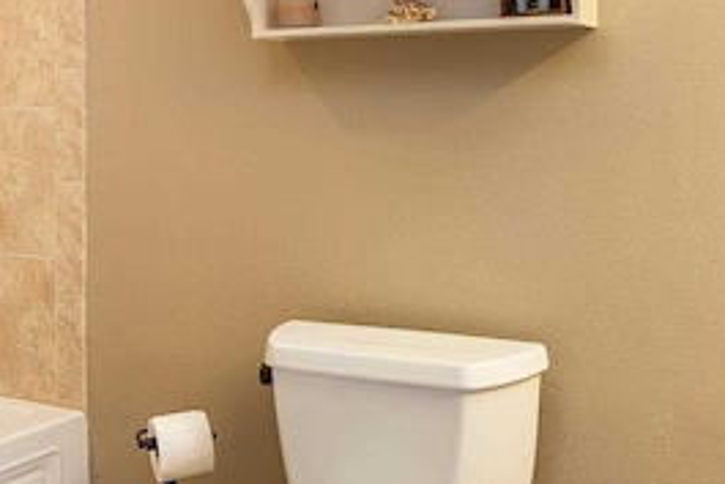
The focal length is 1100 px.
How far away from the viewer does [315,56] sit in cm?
222

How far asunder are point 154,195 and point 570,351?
97 centimetres

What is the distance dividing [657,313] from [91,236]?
128 cm

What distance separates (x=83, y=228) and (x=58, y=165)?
0.16 meters

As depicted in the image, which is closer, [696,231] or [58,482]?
[696,231]

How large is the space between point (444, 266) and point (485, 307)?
11 centimetres

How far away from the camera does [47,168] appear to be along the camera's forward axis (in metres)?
2.55

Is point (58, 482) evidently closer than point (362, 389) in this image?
No

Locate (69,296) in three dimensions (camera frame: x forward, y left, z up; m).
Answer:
(2.56, 0.69, -0.13)

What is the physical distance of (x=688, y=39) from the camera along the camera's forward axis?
190cm

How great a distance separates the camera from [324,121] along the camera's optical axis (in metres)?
2.23

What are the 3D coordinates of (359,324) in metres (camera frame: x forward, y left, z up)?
(2.24, 0.01, -0.16)

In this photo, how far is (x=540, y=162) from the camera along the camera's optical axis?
6.69ft

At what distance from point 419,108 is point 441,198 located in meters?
0.18

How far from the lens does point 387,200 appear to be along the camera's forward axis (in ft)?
7.18

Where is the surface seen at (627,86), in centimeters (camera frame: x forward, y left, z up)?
(195, -47, 28)

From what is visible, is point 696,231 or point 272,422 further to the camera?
point 272,422

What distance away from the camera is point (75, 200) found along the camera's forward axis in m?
2.53

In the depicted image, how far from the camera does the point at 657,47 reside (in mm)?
1925

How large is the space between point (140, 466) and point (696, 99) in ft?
4.77

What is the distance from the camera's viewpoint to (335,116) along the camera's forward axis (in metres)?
2.22
